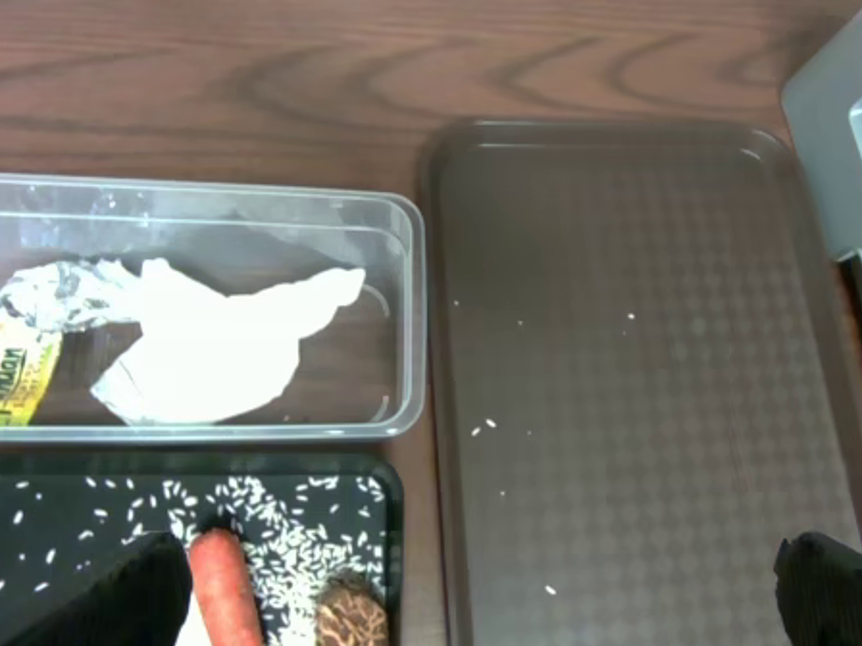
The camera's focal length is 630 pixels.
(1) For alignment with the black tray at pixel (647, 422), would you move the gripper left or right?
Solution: right
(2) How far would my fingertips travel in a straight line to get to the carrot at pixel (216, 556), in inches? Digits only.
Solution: 11.7
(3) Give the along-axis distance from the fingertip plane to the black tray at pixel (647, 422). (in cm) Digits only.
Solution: 28.9
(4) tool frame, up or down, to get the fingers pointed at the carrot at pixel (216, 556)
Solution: down
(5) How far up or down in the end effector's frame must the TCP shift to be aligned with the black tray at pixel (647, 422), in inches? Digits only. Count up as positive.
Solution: -6.3
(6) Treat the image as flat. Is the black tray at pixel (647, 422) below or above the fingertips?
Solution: above
